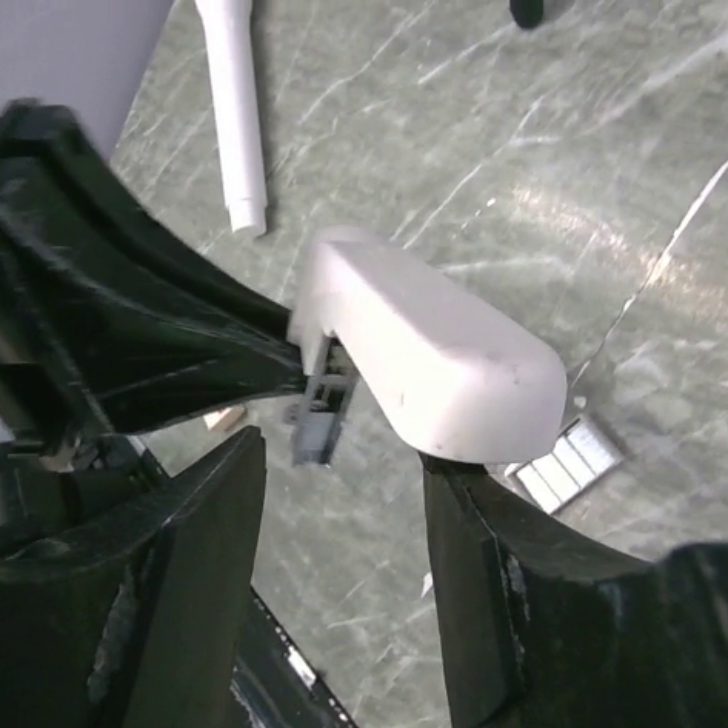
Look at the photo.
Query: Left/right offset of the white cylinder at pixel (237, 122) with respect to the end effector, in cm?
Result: Close to 9.2 cm left.
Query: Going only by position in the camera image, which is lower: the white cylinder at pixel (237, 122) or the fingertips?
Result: In the camera image, the fingertips appear lower than the white cylinder at pixel (237, 122).
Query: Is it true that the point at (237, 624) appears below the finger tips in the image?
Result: Yes.
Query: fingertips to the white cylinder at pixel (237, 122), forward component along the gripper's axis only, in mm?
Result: Roughly 348 mm ahead of the tips.
